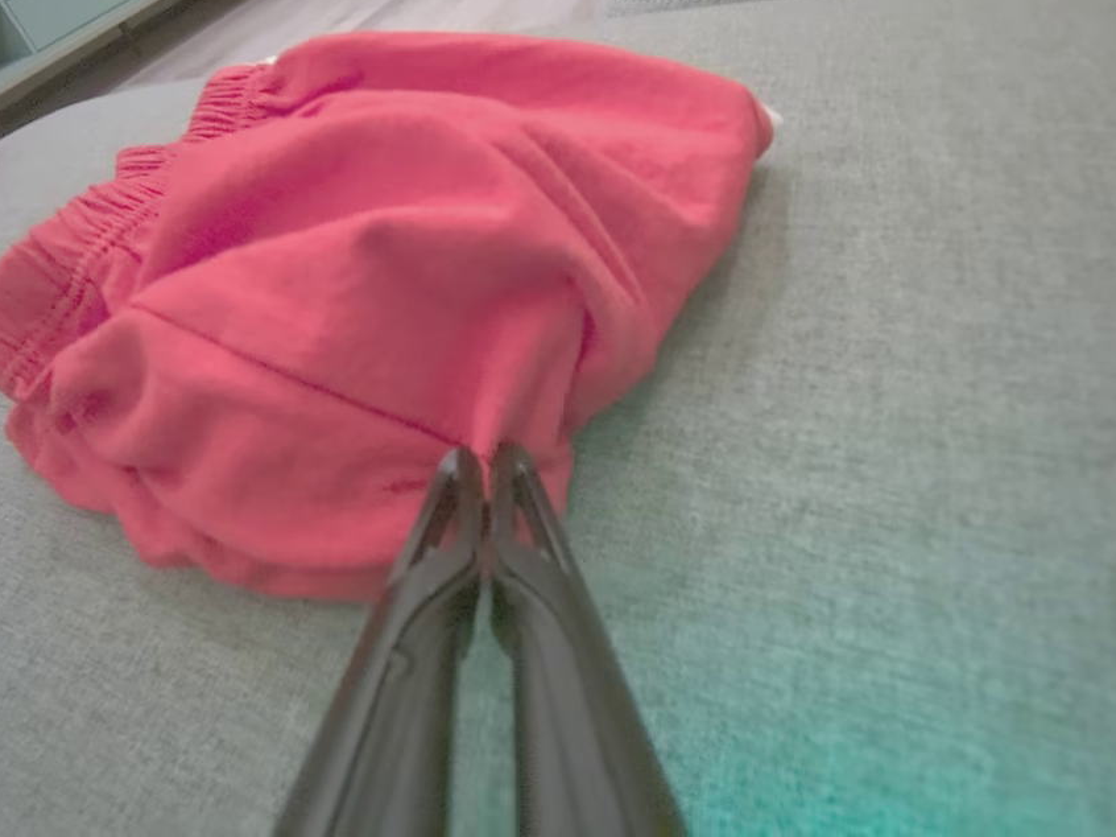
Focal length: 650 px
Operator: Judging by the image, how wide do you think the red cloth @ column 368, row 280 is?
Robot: Approx. 14.9 centimeters
